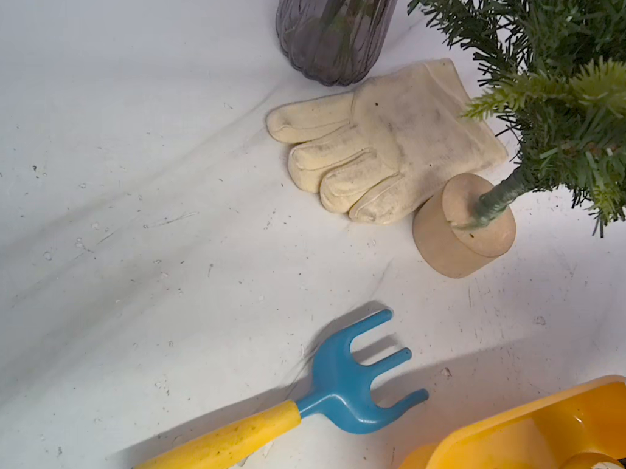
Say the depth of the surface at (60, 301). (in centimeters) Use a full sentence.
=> From the viewpoint of this photo, the surface at (60, 301) is 27.2 centimeters away.
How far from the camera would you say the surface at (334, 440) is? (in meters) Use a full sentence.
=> The depth of the surface at (334, 440) is 0.281 meters.
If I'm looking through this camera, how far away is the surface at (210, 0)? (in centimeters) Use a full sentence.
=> The surface at (210, 0) is at a depth of 41.8 centimeters.
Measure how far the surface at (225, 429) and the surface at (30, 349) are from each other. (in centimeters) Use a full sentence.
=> distance from the surface at (225, 429) to the surface at (30, 349) is roughly 12.4 centimeters
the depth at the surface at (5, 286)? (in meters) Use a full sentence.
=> The surface at (5, 286) appears at a camera distance of 0.267 meters.
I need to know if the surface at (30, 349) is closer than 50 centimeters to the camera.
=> yes
